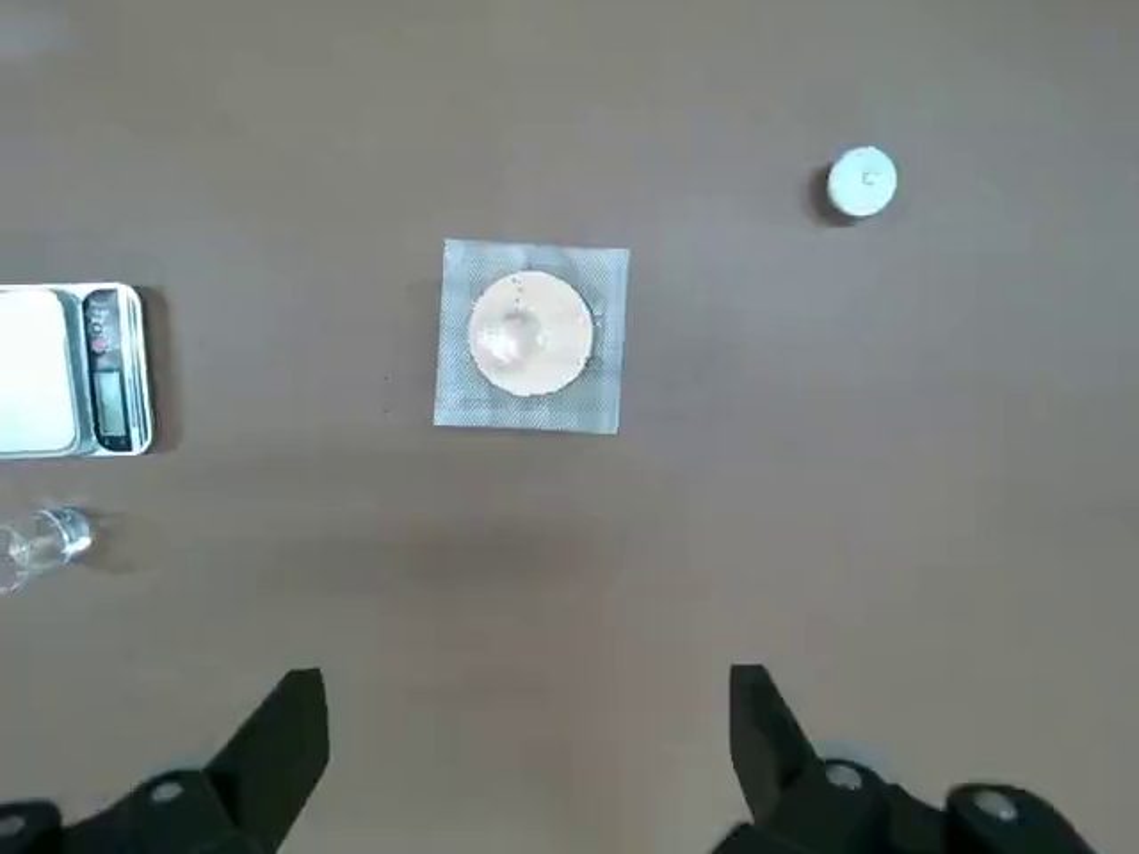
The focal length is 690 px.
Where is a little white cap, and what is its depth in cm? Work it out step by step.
Location: (864, 177)
Edges: (828, 181), (896, 181)
Size in the image = 896 - 828 = 68 px
Actual size ≈ 5.2 cm
Depth = focal length * actual size / size in the image = 690 * 5.2 / 68 = 52.8 cm
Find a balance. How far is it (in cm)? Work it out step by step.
Location: (73, 338)
Edges: (72, 283), (77, 454)
Size in the image = sqrt((77 - 72)^2 + (454 - 283)^2) = 171 px
Actual size ≈ 14.6 cm
Depth = focal length * actual size / size in the image = 690 * 14.6 / 171 = 58.9 cm
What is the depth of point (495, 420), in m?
0.472
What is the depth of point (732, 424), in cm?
59.3
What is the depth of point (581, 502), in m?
0.607
